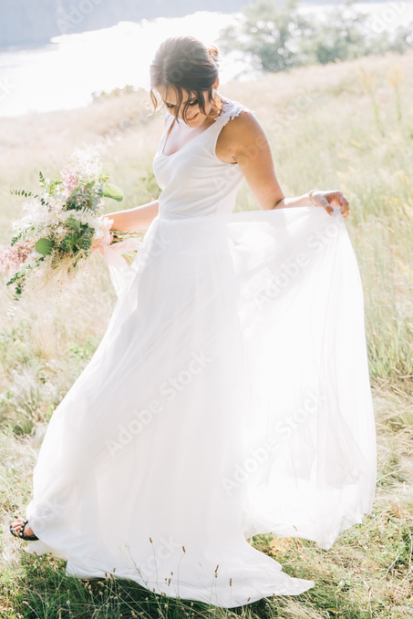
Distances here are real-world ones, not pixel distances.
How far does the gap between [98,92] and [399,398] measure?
28.6 meters

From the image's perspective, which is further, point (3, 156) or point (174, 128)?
point (3, 156)

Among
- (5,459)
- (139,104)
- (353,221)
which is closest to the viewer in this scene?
(5,459)

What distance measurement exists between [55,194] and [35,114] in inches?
1382

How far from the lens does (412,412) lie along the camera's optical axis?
312 cm

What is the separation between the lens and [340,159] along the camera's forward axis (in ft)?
23.3

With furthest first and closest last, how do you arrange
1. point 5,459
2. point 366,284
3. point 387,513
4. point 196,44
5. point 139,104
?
point 139,104
point 366,284
point 5,459
point 387,513
point 196,44

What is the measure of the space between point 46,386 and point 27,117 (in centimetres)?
3331

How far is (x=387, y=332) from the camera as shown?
3584mm

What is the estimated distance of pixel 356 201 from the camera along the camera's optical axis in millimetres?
5473

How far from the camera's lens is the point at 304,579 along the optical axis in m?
2.33

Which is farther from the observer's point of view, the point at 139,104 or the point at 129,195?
the point at 139,104

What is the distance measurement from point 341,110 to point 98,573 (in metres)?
9.65

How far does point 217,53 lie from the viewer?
2.23m

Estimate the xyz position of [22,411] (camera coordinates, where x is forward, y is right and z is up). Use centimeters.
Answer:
(350, -116, -64)

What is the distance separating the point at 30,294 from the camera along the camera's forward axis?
262cm

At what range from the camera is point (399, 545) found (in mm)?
2423

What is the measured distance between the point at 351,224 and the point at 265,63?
33.0 meters

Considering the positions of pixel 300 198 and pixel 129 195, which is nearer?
pixel 300 198

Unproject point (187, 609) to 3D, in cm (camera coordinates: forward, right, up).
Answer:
(222, -8, -117)

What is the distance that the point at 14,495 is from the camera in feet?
9.45

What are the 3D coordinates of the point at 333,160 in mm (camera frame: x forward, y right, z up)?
(7121, 1627, 1917)

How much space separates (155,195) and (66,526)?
4.80 metres
